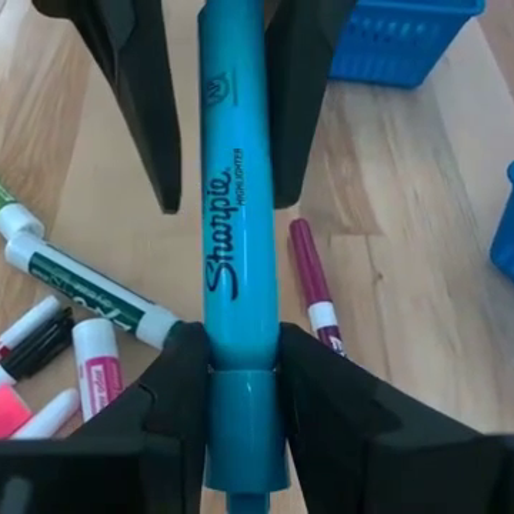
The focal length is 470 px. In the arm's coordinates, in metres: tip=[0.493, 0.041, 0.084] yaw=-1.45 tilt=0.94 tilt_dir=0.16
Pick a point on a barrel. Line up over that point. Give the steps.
Barrel: at (237, 356)
Spot straight below the gripper: (242, 338)
Error right in the picture ≈ -0.001 m
Error up in the picture ≈ -0.009 m
Picture right, in the arm's axes = (cos(yaw), sin(yaw)) = (cos(-1.45), sin(-1.45)) = (0.121, -0.993)
Picture up, in the arm's axes = (-sin(yaw), cos(yaw)) = (0.993, 0.121)
Move = error right × picture right + error up × picture up = -0.001 × (0.121, -0.993) + (-0.009) × (0.993, 0.121) = (-0.009, 0.000) m
Target = tip + move = (0.493, 0.041) + (-0.009, 0.000) = (0.484, 0.041) m
Distance to move = √((-0.009)² + 0.000²) = 0.009 m
Lined up to begin with (within 0.02 m)? 0.009 < 0.02, so yes
